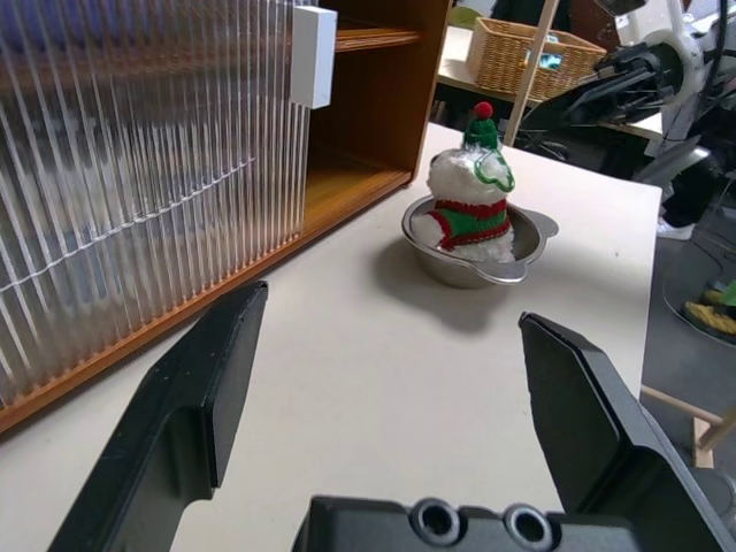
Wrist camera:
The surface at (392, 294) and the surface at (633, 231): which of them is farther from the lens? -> surface at (633, 231)
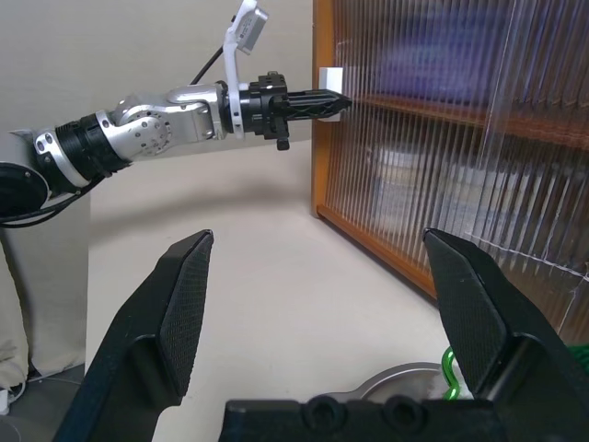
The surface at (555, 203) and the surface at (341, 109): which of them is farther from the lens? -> surface at (341, 109)
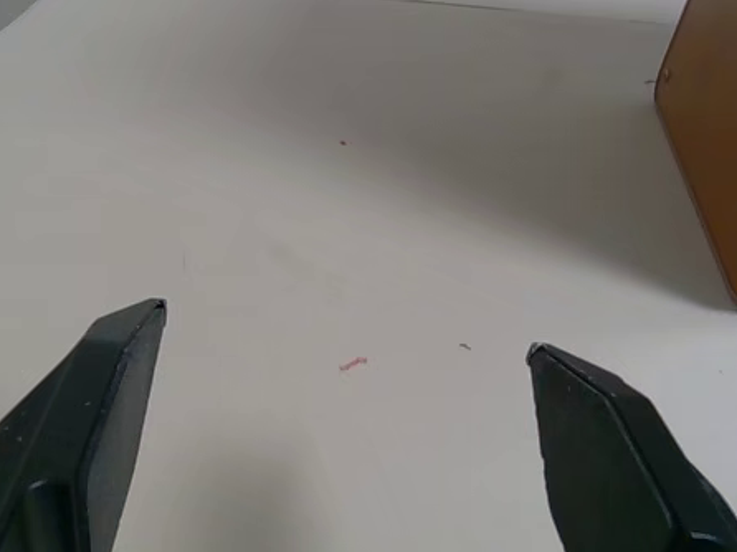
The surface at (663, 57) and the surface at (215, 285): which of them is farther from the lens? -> surface at (663, 57)
